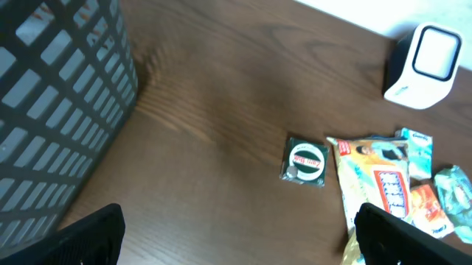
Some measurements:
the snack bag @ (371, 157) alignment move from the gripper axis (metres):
0.195 to the right; 0.113 down
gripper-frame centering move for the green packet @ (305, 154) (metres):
0.103 to the right; 0.117 down
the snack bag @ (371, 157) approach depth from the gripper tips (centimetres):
22.4
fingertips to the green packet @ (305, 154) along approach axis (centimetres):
24.0
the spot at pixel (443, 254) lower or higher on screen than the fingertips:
lower
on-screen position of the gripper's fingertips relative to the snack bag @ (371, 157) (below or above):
below
